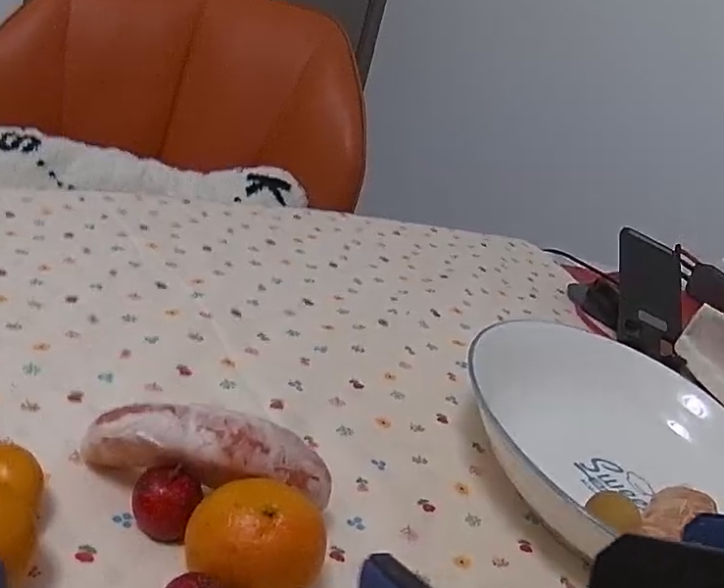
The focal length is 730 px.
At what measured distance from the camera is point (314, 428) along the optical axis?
1.036 ft

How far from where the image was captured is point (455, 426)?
14.04 inches

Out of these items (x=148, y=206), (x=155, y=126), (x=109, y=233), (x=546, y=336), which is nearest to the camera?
(x=546, y=336)

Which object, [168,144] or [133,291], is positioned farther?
[168,144]

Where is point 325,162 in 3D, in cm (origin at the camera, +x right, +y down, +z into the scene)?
(-3.6, -14.3, 78.9)

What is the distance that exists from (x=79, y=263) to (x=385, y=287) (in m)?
0.20

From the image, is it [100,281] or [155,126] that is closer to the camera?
[100,281]

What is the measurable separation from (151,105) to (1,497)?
73.0 centimetres

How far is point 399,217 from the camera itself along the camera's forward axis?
5.788 ft

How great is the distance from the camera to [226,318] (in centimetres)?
38.4

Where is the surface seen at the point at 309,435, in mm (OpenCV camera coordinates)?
(-22, 61, 310)

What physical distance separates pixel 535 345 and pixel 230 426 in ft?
0.73

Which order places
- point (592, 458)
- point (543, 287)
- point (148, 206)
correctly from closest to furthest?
1. point (592, 458)
2. point (148, 206)
3. point (543, 287)

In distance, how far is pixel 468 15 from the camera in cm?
156.0

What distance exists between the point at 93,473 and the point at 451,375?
0.22 meters

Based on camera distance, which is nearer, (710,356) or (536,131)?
(710,356)

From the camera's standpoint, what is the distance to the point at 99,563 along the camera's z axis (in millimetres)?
208

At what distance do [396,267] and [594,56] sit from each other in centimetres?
93.4

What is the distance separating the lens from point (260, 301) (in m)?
0.42

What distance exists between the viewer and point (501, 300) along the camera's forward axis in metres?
0.55

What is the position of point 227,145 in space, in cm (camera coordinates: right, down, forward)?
(-15.1, -17.6, 83.6)

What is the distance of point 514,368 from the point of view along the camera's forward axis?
1.243 ft

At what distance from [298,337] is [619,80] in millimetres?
1045
